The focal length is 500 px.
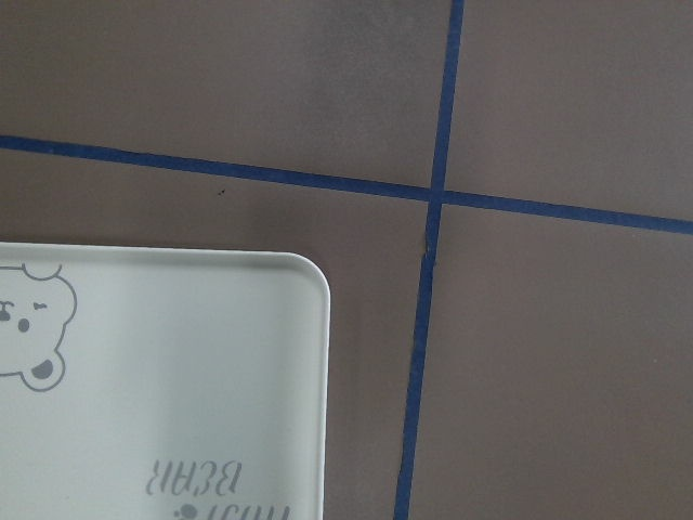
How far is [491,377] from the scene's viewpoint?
0.366 metres

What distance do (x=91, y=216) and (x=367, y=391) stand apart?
23.8cm

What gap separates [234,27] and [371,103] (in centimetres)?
12.0

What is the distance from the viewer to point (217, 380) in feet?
1.173

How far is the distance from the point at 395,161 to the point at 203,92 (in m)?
0.154

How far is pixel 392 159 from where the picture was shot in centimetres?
37.7

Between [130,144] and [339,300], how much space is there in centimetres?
19.3

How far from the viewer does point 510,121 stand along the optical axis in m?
0.382

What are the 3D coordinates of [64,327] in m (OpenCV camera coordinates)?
(-0.203, 0.050, 0.358)

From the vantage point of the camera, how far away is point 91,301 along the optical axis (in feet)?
1.180

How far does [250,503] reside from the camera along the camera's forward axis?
351mm

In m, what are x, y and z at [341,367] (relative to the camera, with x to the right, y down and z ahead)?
(-0.004, 0.079, 0.362)

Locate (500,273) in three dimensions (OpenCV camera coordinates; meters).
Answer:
(0.114, 0.011, 0.372)

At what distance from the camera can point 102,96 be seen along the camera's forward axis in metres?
0.373

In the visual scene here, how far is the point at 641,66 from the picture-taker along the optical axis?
0.389 m

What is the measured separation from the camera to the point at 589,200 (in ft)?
1.244

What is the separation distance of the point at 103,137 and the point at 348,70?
189mm

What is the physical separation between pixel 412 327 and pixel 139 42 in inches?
11.65
